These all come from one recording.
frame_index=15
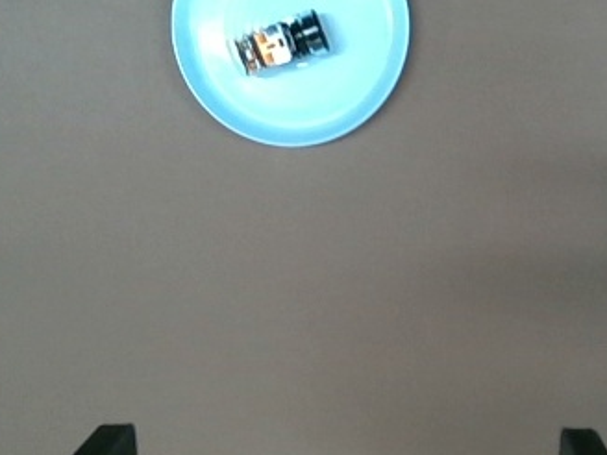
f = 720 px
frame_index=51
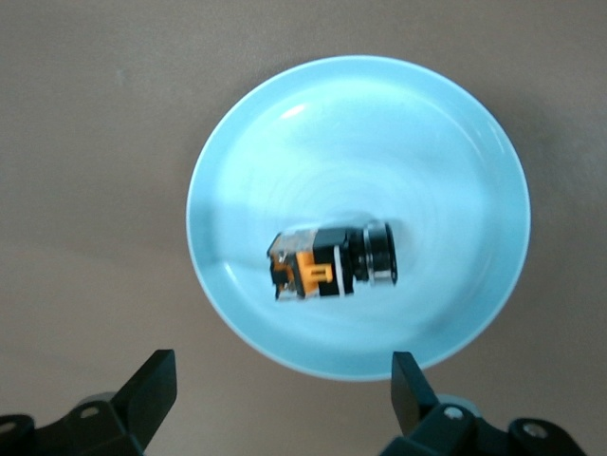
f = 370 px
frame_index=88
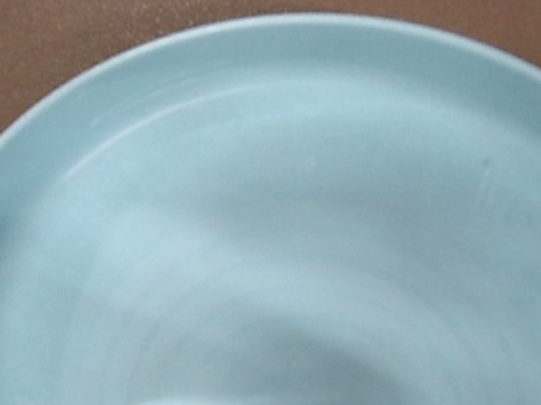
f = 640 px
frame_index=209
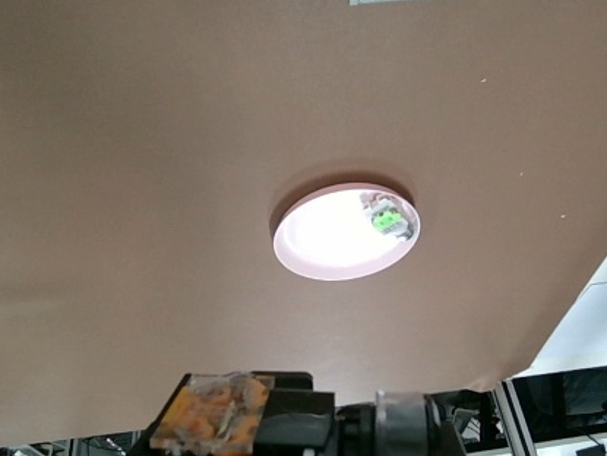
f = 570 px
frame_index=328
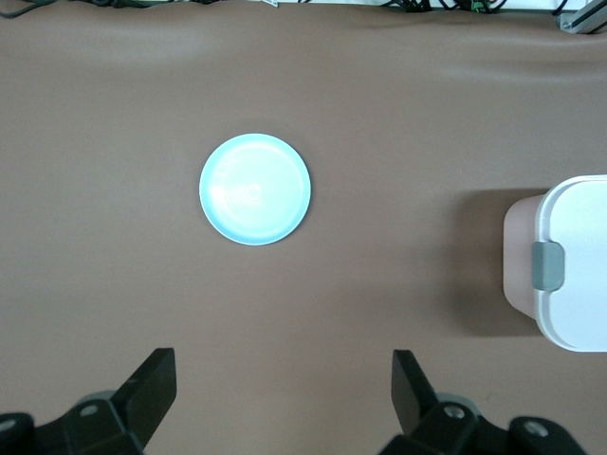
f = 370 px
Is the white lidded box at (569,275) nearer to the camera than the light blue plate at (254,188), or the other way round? white lidded box
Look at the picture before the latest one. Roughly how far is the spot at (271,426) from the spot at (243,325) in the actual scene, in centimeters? 76.3
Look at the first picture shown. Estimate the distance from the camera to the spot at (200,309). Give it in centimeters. 62.9
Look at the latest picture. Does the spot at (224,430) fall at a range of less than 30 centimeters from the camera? no
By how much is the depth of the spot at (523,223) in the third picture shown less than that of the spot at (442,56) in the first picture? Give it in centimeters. 43.3
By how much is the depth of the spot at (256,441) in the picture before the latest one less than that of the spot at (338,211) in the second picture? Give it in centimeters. 9.1
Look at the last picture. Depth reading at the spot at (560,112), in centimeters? 62.8
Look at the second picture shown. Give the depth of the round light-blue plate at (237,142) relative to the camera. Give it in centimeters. 20.2
